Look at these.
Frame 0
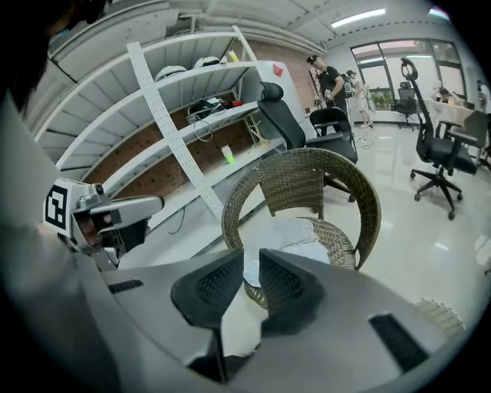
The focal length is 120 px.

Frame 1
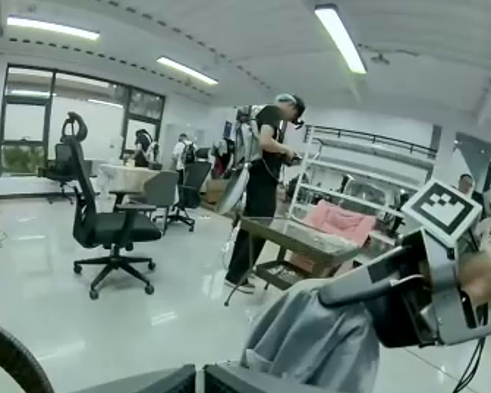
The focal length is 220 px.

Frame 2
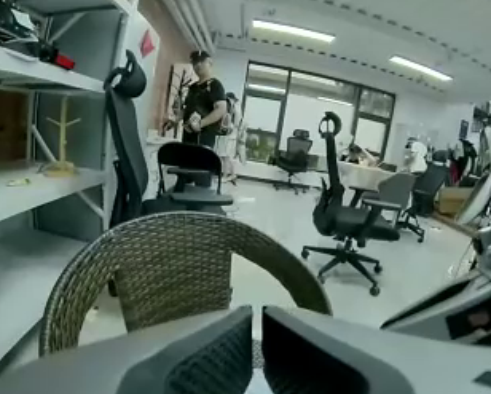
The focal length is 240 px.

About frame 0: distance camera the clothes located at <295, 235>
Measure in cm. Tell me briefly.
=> Depth: 41.0 cm.
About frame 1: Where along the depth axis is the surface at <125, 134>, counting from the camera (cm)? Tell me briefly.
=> Close to 443.5 cm.
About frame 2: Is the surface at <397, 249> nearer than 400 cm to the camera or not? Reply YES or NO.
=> YES.
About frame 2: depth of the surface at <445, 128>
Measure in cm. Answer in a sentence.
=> It's about 444.8 cm away.
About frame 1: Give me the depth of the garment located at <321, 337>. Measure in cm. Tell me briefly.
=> About 21.1 cm from the camera.
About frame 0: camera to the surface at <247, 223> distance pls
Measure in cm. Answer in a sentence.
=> I'd estimate 120.4 cm.
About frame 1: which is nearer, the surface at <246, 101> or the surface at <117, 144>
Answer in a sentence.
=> The surface at <117, 144> is closer to the camera.
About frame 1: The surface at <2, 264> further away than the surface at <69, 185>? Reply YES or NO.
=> NO.
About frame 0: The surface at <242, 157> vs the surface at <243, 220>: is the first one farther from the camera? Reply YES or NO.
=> NO.
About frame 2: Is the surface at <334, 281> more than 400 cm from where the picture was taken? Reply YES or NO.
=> NO.
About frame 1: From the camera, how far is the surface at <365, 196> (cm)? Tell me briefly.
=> About 389.3 cm.
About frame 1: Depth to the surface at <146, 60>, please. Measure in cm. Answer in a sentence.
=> It's roughly 385.8 cm from the lens.
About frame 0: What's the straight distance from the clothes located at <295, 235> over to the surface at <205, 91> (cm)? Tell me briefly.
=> Around 156.6 cm.
